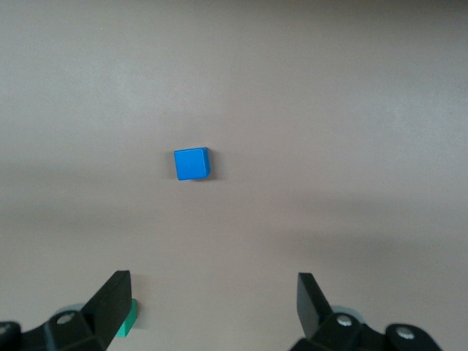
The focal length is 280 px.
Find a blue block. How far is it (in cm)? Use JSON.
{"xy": [192, 161], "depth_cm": 45.8}
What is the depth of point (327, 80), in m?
0.483
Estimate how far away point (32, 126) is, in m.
0.519
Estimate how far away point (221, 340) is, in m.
0.571
